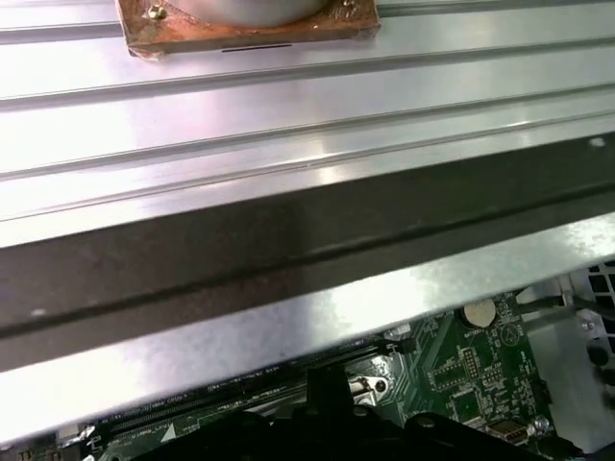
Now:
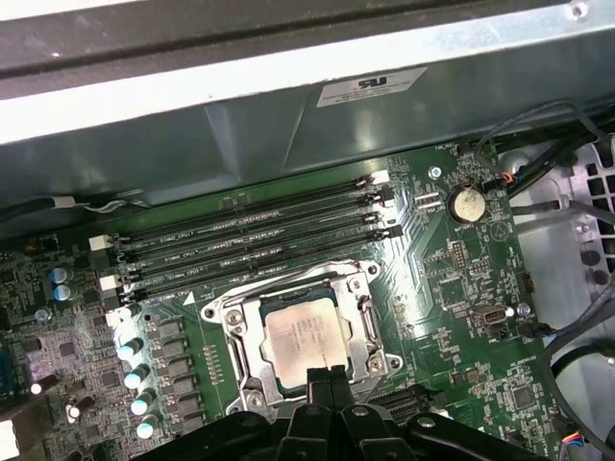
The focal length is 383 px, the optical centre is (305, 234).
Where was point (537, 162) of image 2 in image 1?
hidden
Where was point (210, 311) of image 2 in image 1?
hidden
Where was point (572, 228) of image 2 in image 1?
[577, 325]
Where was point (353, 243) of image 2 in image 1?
[360, 357]
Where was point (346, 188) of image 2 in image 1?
hidden
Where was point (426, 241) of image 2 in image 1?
[436, 350]
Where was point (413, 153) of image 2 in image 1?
hidden
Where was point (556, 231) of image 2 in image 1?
[562, 329]
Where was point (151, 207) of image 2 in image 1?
hidden
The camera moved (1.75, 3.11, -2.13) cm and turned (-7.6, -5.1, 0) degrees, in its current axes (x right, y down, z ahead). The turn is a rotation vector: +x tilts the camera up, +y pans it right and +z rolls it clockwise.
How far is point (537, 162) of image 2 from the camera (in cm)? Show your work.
In image 1: hidden, so can't triangulate
Depth ≈ 24.6 cm
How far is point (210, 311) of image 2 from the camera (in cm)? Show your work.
In image 1: hidden, so can't triangulate
Depth ≈ 20.9 cm
